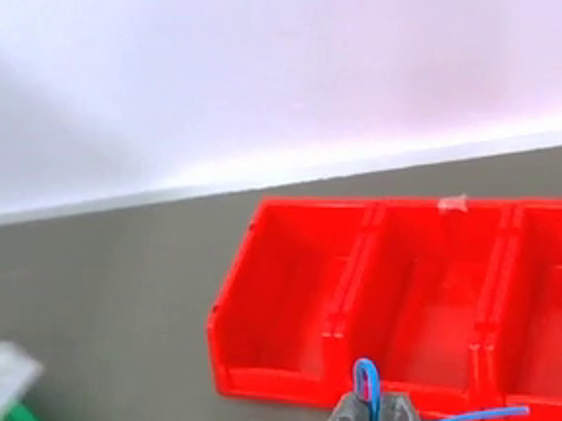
How far is the spot at pixel (26,210) away from the spot at pixel (0,398) (cm)?
Answer: 62.8 cm
How far off is the spot at pixel (535,298) from the spot at pixel (232,406) (cm)?
Answer: 28.6 cm
Tell me which of the spot at pixel (26,210) and the spot at pixel (232,406) is more distant from the lens.
Answer: the spot at pixel (26,210)
How far away does the spot at pixel (551,47) sit from the point where this was shot (cm)?
Answer: 69.7 cm
What's the 3D distance the spot at pixel (551,47) to the spot at pixel (75,220) (cm)?
Answer: 58.5 cm
